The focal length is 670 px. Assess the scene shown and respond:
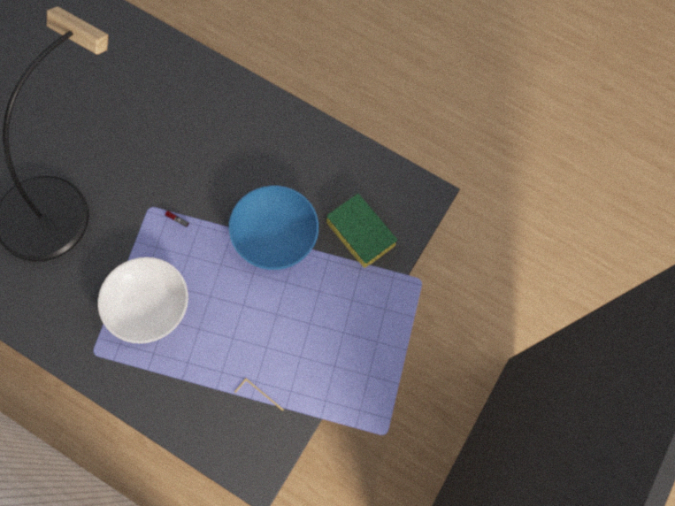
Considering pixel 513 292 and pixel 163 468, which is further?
pixel 513 292

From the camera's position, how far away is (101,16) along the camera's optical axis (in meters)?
1.287

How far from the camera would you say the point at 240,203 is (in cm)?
113.4

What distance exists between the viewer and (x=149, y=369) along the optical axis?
107.7 cm

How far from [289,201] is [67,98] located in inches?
18.15

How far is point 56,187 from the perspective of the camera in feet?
3.773

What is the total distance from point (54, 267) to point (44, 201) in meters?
0.117

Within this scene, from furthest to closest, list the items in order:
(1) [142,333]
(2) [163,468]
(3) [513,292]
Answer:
1. (3) [513,292]
2. (2) [163,468]
3. (1) [142,333]

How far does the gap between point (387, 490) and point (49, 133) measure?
3.975 feet

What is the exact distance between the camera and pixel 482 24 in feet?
7.446

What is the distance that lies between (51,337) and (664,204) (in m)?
1.817

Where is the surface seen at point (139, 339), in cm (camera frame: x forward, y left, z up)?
(106.5, 31.7, -13.8)

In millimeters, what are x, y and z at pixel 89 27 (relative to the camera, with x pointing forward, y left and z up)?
(960, 357, 324)

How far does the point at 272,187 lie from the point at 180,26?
1.295 metres

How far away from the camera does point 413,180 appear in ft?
3.977

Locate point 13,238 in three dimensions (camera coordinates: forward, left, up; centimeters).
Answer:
(111.6, 54.4, 2.4)

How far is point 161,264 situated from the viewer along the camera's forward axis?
1103 millimetres

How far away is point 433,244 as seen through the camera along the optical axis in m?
2.003

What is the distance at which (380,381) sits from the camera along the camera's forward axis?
1.092m

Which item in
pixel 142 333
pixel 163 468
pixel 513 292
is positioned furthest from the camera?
pixel 513 292

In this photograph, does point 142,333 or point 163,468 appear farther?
point 163,468

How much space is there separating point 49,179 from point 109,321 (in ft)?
0.933
